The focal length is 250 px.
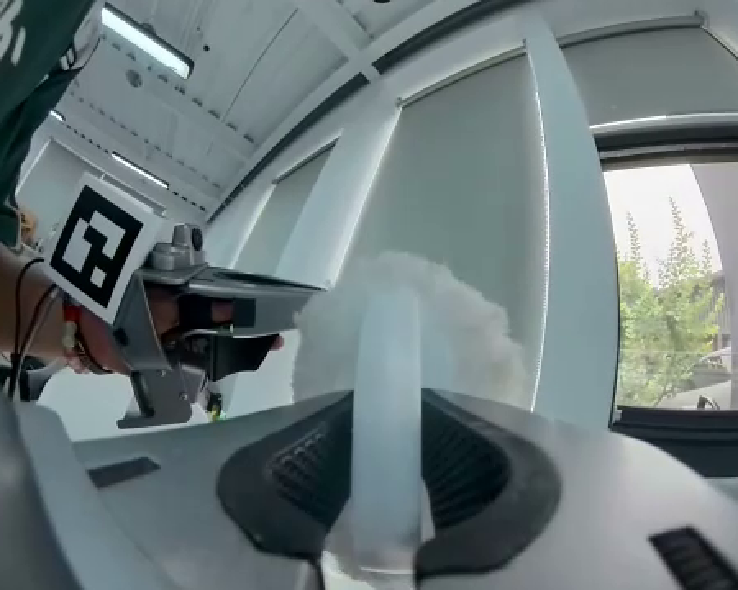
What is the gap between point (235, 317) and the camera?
0.143 meters

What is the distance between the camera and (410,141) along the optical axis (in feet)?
3.258

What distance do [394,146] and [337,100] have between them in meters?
0.928

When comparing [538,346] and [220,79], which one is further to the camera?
[220,79]

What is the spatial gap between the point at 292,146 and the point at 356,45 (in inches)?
44.08

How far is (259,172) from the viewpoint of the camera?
2.554 m

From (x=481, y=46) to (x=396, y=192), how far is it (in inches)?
33.08

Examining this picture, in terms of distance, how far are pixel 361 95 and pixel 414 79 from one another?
394 millimetres

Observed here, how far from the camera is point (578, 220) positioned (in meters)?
0.276

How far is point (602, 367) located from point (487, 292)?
334mm

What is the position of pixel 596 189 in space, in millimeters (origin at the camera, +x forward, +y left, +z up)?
(261, -338, 152)

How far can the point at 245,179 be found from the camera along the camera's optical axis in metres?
2.773

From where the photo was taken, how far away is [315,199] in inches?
41.39

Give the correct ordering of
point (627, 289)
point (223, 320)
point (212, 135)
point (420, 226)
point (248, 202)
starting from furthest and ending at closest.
point (248, 202) > point (212, 135) > point (420, 226) > point (627, 289) > point (223, 320)

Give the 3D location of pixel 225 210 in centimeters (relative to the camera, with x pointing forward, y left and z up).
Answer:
(350.0, 225.4, 125.4)

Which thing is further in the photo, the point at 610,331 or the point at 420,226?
the point at 420,226

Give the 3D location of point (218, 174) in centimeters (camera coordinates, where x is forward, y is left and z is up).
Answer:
(298.8, 212.5, 160.7)

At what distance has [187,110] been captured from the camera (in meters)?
1.791

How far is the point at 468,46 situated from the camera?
0.762m

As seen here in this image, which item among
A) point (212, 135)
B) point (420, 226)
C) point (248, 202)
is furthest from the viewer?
point (248, 202)

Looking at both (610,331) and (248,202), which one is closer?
(610,331)

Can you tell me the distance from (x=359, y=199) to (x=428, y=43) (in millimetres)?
989

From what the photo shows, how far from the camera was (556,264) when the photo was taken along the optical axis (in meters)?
0.289
